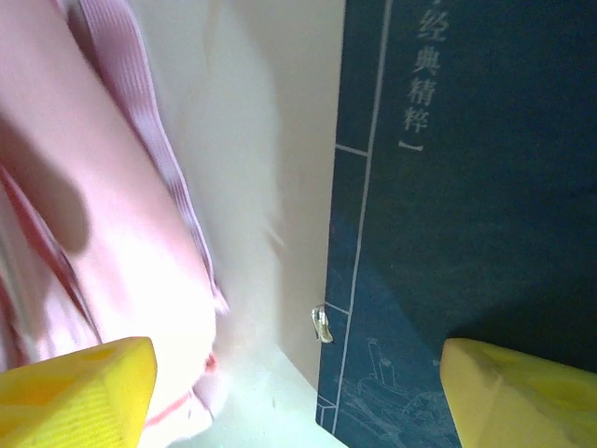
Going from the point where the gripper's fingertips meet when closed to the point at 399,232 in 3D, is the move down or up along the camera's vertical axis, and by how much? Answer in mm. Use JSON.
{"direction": "up", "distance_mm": 32}

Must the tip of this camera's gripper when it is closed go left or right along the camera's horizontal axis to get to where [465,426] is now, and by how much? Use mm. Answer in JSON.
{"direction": "right", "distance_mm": 37}

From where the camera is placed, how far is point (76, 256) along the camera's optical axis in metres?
0.103

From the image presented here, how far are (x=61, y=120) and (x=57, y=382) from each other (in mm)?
63

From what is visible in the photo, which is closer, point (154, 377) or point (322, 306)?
point (154, 377)

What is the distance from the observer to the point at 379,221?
8.8 cm

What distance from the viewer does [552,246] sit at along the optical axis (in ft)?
0.223

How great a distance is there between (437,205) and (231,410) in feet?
0.640

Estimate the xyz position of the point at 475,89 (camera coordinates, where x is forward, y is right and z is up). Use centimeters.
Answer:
(6.3, 3.1, 2.4)

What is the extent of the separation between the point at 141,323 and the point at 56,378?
5.2 cm

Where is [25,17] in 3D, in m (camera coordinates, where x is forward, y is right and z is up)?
(0.086, -0.064, 0.049)

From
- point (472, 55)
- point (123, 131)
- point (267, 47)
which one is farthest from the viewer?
point (123, 131)

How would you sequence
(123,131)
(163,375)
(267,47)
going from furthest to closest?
1. (163,375)
2. (123,131)
3. (267,47)

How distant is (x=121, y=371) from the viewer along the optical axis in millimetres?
77

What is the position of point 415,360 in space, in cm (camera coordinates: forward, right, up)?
(10.3, 3.4, -3.9)

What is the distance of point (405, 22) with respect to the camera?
65 mm

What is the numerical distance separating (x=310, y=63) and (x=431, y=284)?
0.059 m

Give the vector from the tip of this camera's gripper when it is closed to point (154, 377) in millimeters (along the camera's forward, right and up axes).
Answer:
(0, -38, -6)

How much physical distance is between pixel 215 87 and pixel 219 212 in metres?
0.045

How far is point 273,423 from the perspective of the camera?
0.193m

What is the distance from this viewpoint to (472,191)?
0.072 meters

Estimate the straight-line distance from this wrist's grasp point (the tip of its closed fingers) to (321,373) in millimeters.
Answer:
49

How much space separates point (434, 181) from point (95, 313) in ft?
0.334

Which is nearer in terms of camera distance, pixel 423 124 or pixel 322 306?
pixel 423 124

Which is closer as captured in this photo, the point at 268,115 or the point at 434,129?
the point at 434,129

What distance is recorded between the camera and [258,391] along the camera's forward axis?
185mm

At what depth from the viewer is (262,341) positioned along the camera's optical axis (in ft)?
0.522
